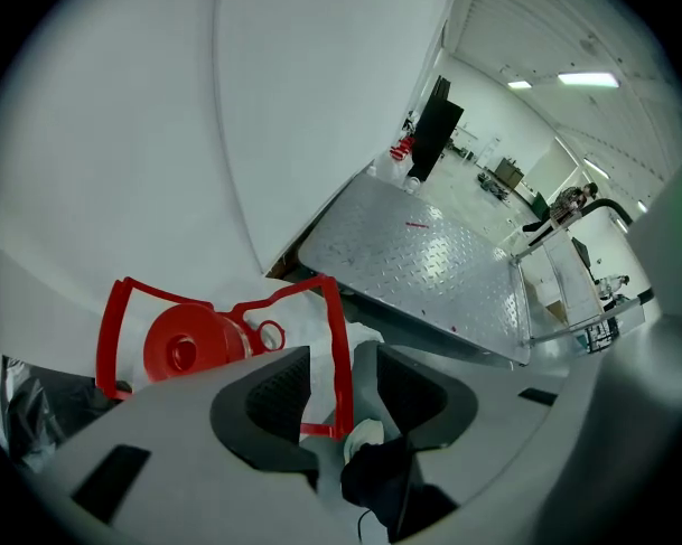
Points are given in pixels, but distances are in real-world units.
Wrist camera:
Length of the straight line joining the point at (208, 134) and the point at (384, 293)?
About 536 mm apart.
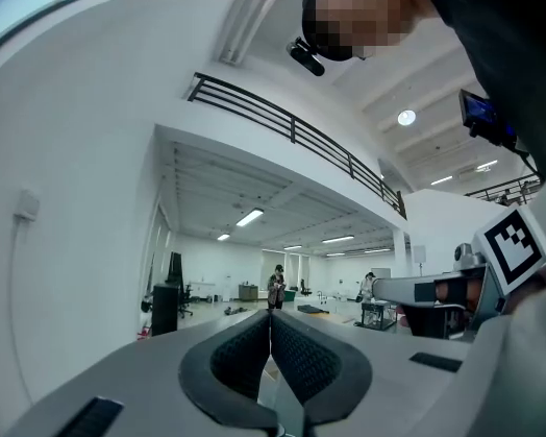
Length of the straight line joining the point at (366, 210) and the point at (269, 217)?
About 2383 mm apart.
